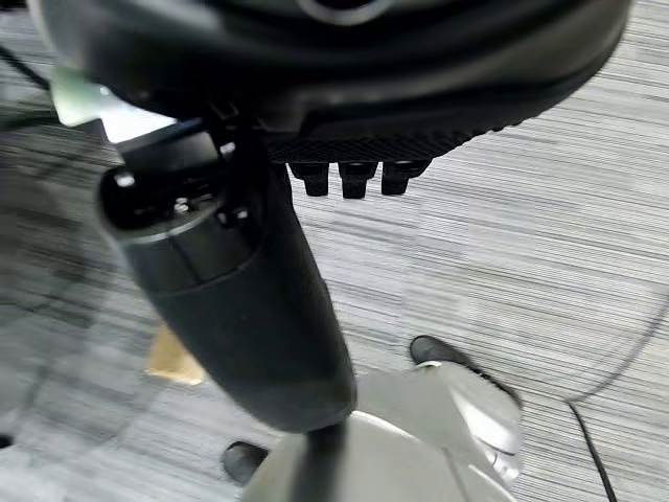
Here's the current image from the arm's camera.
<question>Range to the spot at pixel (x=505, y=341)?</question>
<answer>Somewhere near 22.9 inches.</answer>
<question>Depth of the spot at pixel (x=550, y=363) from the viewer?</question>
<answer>The camera is 22.1 inches from the spot at pixel (x=550, y=363).</answer>
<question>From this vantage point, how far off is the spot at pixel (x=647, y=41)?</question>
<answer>Roughly 25.6 inches.</answer>
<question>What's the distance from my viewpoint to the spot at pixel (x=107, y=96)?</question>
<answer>It's 2.1 inches away.</answer>
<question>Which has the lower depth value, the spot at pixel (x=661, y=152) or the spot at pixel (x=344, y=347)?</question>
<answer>Should be the spot at pixel (x=344, y=347).</answer>
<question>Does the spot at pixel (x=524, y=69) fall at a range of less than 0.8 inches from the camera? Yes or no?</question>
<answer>no</answer>
